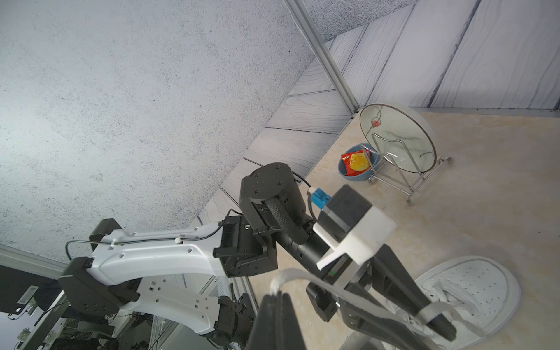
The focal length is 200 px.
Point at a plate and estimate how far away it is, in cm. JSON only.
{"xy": [393, 120], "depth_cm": 38.2}
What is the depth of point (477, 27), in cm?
36.0
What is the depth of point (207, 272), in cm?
27.6
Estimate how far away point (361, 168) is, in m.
0.540
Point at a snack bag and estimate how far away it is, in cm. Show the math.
Pixel: (354, 159)
Opposite edges: (352, 152), (359, 174)
Size in pixels = √((359 - 352)² + (174 - 152)²) = 23 px
Real size ≈ 6.6 cm
Depth = focal length × real size / size in pixels = 200 × 6.6 / 23 = 57.4 cm
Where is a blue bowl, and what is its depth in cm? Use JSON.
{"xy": [374, 157], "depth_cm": 52.8}
